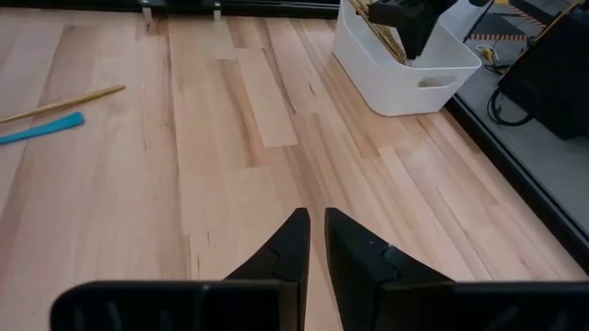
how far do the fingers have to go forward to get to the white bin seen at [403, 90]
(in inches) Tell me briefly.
Around 11.3 in forward.
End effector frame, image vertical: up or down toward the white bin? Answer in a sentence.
Shift up, then it points at the white bin.
